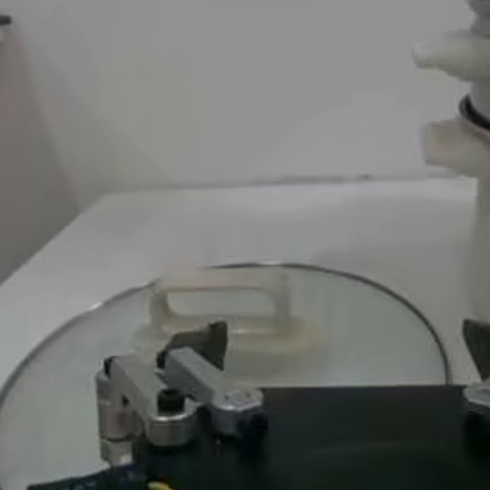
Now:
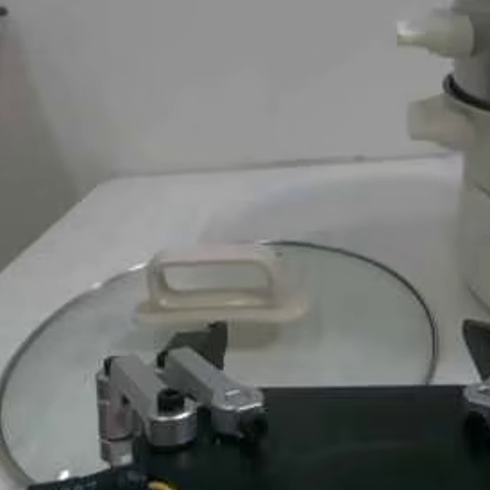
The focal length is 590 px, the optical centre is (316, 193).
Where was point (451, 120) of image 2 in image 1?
[467, 145]
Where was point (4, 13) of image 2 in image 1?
[8, 21]
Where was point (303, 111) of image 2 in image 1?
[309, 128]
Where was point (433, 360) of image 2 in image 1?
hidden
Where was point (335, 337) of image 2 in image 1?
[343, 367]
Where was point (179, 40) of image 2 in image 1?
[185, 53]
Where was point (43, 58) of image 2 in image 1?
[47, 68]
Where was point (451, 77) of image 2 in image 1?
[468, 101]
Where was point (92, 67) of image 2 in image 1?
[95, 78]
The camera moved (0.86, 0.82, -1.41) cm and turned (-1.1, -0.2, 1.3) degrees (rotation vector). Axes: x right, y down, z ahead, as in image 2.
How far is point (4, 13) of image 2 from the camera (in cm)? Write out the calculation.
Same point in image 1: (8, 21)
Lens distortion: small
Corrected for the turn = (8, 21) rotated by (1.1, 0.2, -1.3) degrees = (5, 16)
Parallax in y = 16 - 13 = 3 px, too small to triangulate
Estimated depth: about 71.0 cm
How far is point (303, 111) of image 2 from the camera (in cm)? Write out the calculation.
Same point in image 1: (309, 128)
Lens distortion: small
Corrected for the turn = (309, 128) rotated by (1.1, 0.2, -1.3) degrees = (309, 117)
Parallax in x = 309 - 303 = 6 px, too small to triangulate
Estimated depth: about 73.2 cm
